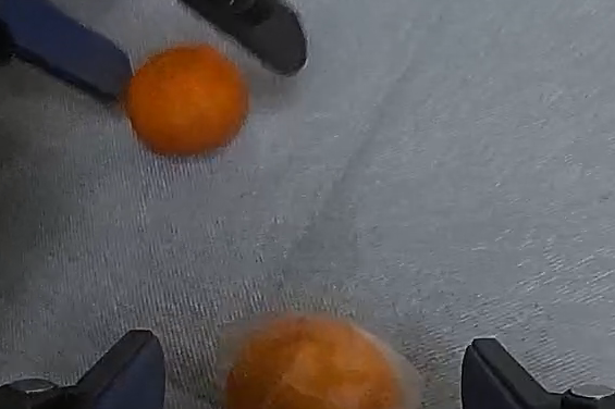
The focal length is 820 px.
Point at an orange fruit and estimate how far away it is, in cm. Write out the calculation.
Position in the image: (185, 102)
Opposite edges: (130, 122), (244, 79)
Apparent size = sqrt((244 - 130)**2 + (122 - 79)**2) = 122 px
Actual size ~ 3.7 cm
Distance = focal length * actual size / apparent size = 820 * 3.7 / 122 = 24.9 cm
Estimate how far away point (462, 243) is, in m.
0.22
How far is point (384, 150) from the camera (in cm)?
24.8
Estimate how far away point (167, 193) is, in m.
0.25
